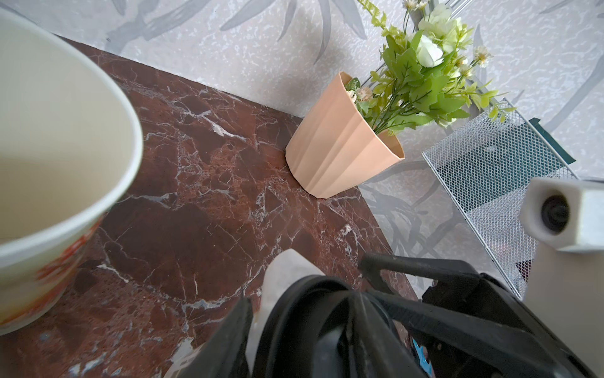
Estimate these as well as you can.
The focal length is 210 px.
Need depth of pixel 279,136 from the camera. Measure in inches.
19.5 inches
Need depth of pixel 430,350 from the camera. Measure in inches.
6.2 inches
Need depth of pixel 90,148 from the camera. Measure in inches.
4.1 inches
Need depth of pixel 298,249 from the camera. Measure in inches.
14.1 inches
